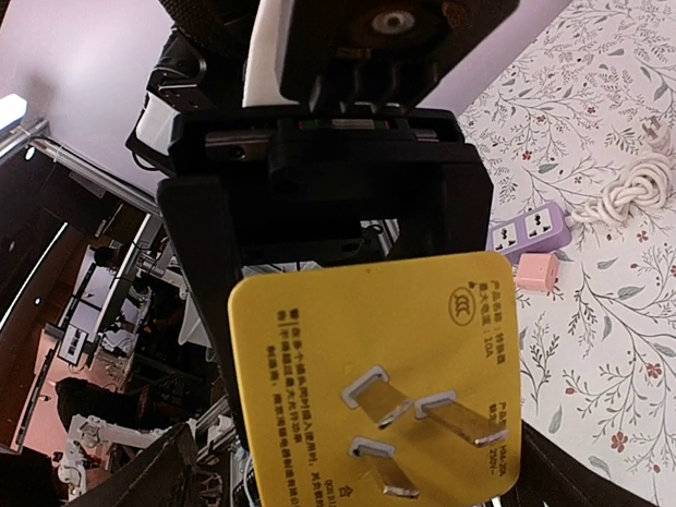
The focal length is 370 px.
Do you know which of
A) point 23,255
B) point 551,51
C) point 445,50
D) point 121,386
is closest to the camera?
point 445,50

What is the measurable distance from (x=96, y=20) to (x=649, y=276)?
954 mm

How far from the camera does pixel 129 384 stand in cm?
284.5

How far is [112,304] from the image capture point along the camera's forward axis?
872mm

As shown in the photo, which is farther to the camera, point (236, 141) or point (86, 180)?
point (86, 180)

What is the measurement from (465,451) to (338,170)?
3.29 inches

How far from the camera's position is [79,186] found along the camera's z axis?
79.9cm

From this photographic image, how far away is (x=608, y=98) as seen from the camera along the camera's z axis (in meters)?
0.408

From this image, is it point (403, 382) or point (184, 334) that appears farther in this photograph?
point (184, 334)

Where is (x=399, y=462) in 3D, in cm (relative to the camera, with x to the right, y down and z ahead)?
(1.2, 4.2, 6.7)

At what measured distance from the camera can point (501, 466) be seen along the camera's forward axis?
0.234 ft

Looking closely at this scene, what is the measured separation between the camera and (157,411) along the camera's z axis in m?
2.788

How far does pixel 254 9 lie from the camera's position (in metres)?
0.124

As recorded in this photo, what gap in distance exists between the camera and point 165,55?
0.610 ft

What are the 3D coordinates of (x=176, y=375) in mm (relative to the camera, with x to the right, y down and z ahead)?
(-1550, 1164, 3202)

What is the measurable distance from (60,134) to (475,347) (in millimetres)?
909

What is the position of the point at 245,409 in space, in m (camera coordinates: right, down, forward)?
(-0.017, 0.028, 0.063)

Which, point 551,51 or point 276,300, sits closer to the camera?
point 276,300

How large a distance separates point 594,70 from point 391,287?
2.051 feet

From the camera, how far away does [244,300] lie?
0.209 feet

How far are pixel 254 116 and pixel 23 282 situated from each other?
16.068ft

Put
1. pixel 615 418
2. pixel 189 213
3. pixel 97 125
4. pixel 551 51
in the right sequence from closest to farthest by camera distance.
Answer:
pixel 189 213
pixel 615 418
pixel 551 51
pixel 97 125

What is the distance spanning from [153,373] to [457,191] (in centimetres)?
364.6
